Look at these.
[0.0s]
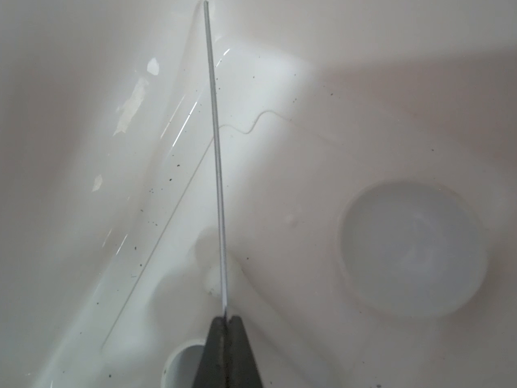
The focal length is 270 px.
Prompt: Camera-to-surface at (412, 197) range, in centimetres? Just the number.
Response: 14.6

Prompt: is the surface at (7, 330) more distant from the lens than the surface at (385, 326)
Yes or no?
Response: No

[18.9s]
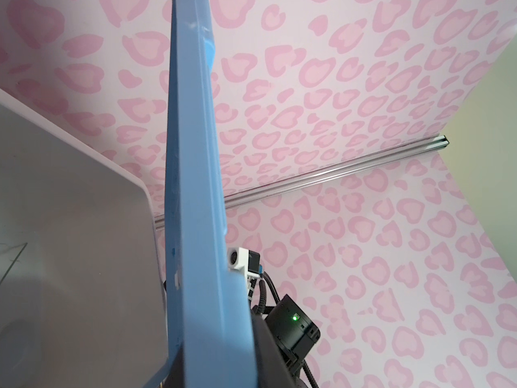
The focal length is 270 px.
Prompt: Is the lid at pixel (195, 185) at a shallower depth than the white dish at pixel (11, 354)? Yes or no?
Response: Yes

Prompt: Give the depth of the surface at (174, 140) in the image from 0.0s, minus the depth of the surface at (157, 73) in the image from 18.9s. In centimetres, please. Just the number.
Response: -24.0

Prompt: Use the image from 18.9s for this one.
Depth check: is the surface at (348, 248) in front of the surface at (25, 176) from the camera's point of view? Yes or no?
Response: No

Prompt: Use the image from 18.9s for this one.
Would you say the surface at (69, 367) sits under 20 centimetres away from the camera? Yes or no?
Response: No

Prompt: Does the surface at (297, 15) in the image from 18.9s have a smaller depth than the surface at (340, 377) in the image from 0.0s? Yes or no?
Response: No

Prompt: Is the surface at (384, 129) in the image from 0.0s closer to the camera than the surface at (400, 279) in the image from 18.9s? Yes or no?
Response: Yes

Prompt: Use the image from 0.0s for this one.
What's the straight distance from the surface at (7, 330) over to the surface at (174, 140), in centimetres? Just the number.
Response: 12.7

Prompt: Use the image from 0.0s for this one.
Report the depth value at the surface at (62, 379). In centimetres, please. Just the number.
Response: 18.0

